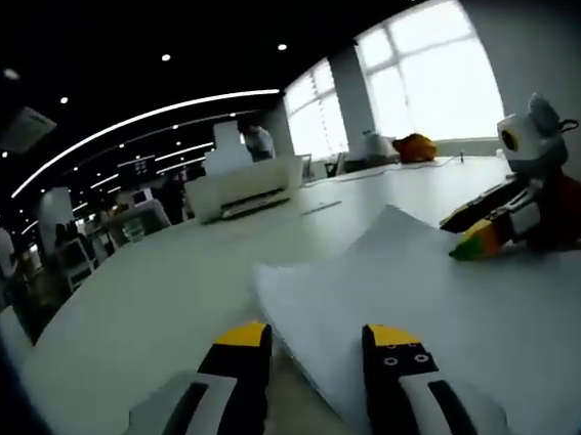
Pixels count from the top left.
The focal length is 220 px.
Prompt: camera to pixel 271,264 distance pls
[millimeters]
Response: 259 millimeters

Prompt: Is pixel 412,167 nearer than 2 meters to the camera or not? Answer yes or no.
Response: yes

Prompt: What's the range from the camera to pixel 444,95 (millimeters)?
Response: 1606 millimeters

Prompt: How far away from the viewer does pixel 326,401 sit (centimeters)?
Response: 7.5 centimeters

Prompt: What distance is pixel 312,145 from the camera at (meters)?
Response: 4.052 meters

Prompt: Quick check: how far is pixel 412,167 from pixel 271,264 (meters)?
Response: 1.036 meters

